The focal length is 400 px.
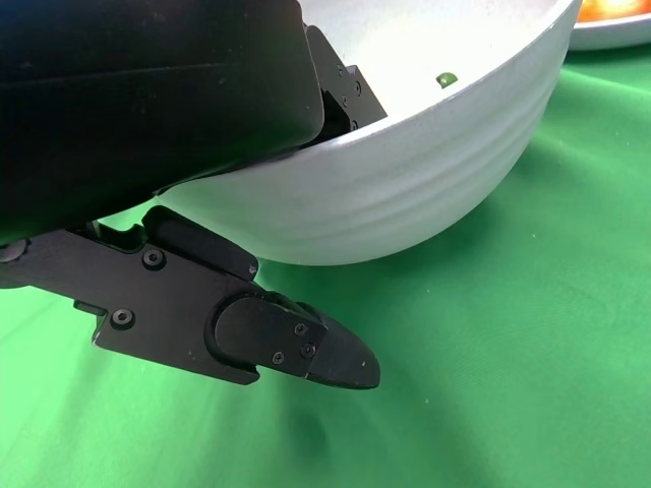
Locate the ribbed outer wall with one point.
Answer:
[407, 193]

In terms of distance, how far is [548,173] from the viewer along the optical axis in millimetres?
197

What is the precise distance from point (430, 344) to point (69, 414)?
0.175 meters

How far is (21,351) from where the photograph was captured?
236 millimetres

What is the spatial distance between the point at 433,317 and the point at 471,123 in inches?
3.48

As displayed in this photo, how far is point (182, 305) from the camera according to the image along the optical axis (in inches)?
3.97

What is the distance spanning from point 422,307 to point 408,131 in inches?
3.63

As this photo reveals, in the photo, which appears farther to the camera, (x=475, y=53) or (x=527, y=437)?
(x=475, y=53)

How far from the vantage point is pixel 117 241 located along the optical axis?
0.308ft

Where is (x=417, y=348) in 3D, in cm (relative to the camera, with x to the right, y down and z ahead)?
(3.4, 4.1, 15.9)

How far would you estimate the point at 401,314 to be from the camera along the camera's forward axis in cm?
17.1

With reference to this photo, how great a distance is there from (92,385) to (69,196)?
0.569ft

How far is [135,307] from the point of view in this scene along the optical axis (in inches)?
3.72

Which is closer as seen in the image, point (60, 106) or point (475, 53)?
point (60, 106)

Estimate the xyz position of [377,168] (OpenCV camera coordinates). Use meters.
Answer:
(0.011, -0.020, 0.102)

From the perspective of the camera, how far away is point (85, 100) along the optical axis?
6.3cm

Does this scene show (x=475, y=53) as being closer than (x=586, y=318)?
No

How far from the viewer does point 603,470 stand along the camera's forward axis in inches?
4.55
